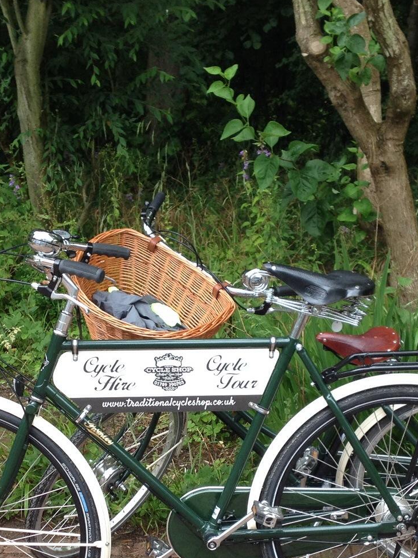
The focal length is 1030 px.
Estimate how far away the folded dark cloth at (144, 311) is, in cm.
340.8
